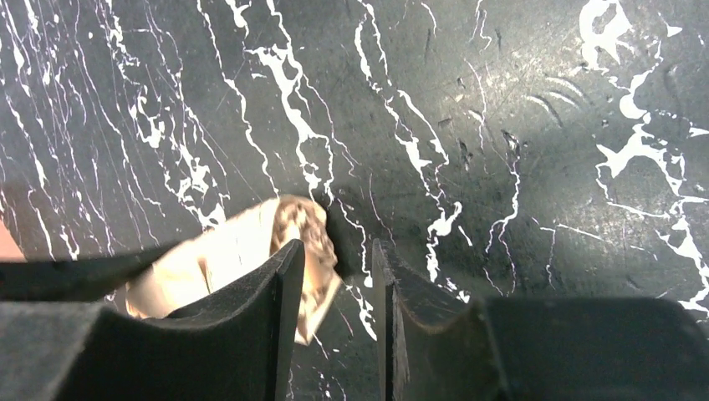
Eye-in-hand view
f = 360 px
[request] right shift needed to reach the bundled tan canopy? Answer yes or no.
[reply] no
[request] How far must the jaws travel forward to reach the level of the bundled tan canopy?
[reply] 1.2 inches
